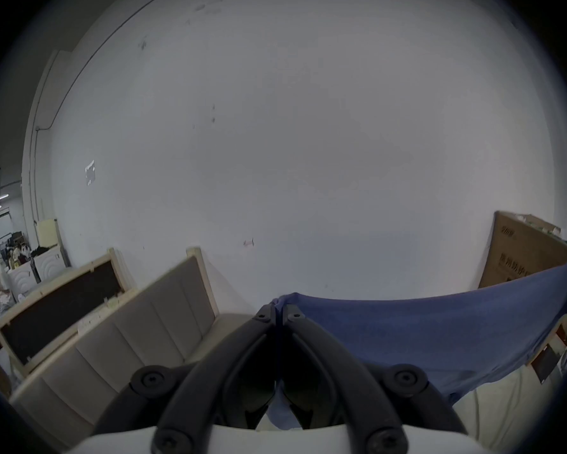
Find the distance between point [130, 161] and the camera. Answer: About 75.4 centimeters.
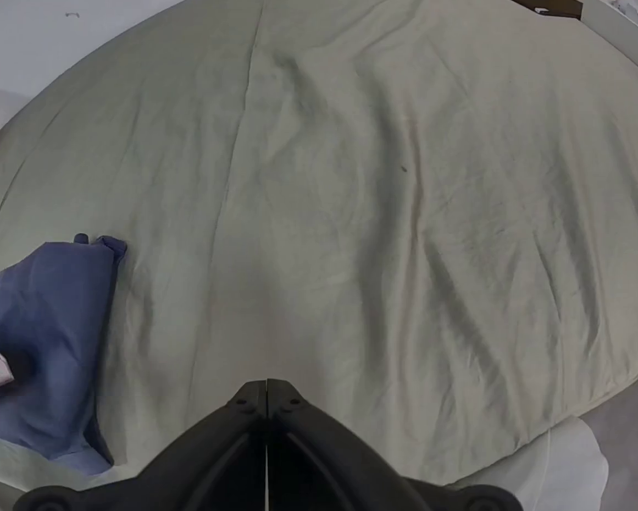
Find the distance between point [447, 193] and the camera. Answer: About 20.0 centimeters.
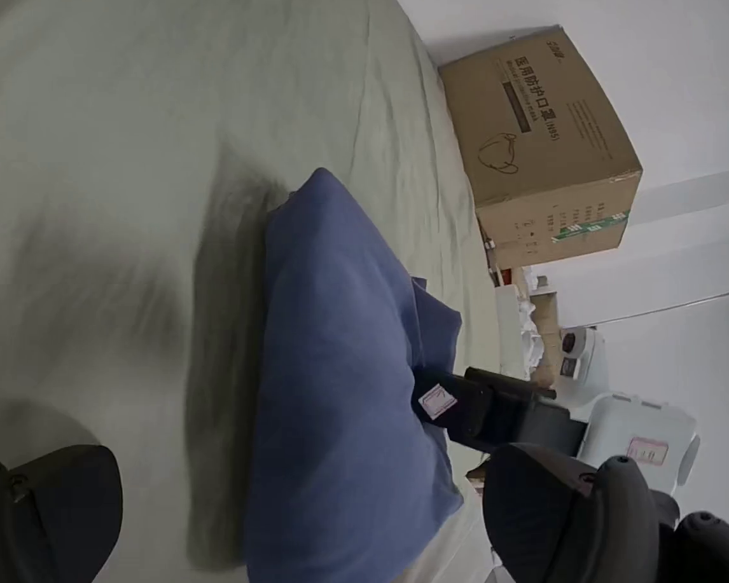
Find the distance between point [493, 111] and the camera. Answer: About 98.7 centimeters.
